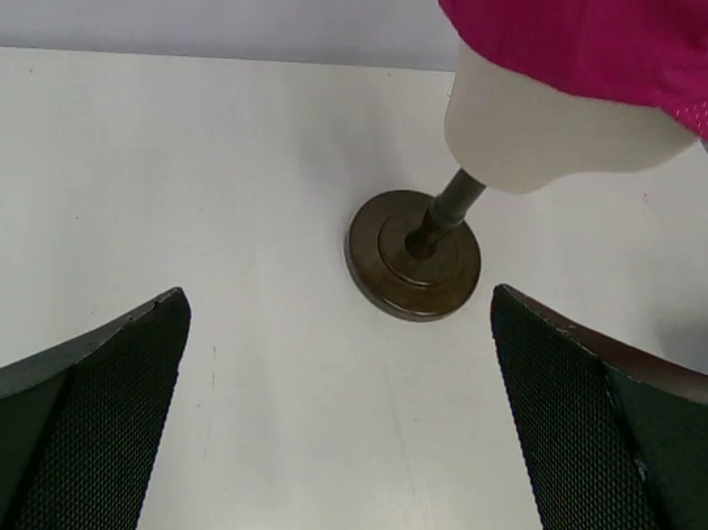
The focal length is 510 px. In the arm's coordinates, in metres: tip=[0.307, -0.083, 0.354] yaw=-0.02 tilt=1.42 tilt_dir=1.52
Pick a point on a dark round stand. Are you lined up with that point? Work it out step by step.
Dark round stand: pixel (413, 257)
Going straight down, the gripper lands at: (242, 452)
Error right in the image ≈ 0.157 m
Error up in the image ≈ 0.187 m
Image right, in the arm's axes = (cos(yaw), sin(yaw)) = (cos(-0.02), sin(-0.02)) = (1.000, -0.020)
Image up, in the arm's axes = (-sin(yaw), cos(yaw)) = (0.020, 1.000)
Move = error right × image right + error up × image up = 0.157 × (1.000, -0.020) + 0.187 × (0.020, 1.000) = (0.161, 0.184) m
New position = tip + move = (0.307, -0.083) + (0.161, 0.184) = (0.468, 0.101) m
Length of the move = √(0.161² + 0.184²) = 0.244 m
Lined up (within 0.02 m)? 0.244 ≥ 0.02, so no
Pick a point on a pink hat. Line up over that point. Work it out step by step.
Pink hat: pixel (634, 12)
Going straight down, the gripper lands at: (242, 452)
Error right in the image ≈ 0.121 m
Error up in the image ≈ 0.121 m
Image right, in the arm's axes = (cos(yaw), sin(yaw)) = (cos(-0.02), sin(-0.02)) = (1.000, -0.020)
Image up, in the arm's axes = (-sin(yaw), cos(yaw)) = (0.020, 1.000)
Move = error right × image right + error up × image up = 0.121 × (1.000, -0.020) + 0.121 × (0.020, 1.000) = (0.123, 0.119) m
New position = tip + move = (0.307, -0.083) + (0.123, 0.119) = (0.430, 0.036) m
Length of the move = √(0.123² + 0.119²) = 0.171 m
Lined up before moving (within 0.02 m)? 0.171 ≥ 0.02, so no
